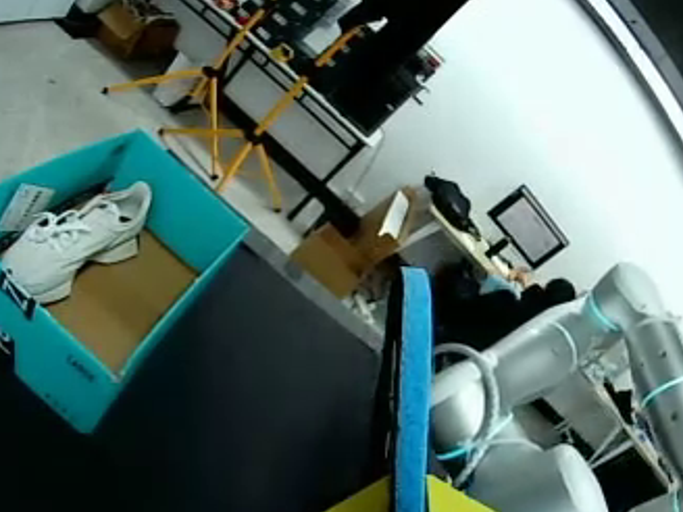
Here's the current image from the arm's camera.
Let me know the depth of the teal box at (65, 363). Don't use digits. forty centimetres
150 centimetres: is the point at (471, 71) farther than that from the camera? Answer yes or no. yes
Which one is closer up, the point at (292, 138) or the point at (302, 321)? the point at (302, 321)
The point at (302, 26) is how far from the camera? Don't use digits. two hundred fifty-one centimetres
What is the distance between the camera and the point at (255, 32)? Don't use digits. two hundred fifty-two centimetres
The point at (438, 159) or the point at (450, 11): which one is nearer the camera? the point at (450, 11)
